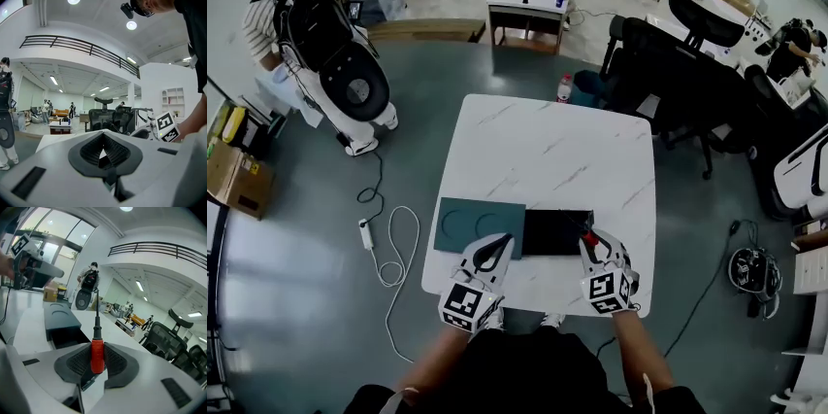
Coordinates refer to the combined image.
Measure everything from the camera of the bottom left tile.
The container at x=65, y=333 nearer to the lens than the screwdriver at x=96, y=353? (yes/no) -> No.
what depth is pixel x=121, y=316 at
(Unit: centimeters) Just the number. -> 451.6
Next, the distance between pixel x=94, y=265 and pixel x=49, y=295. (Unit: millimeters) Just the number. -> 1639
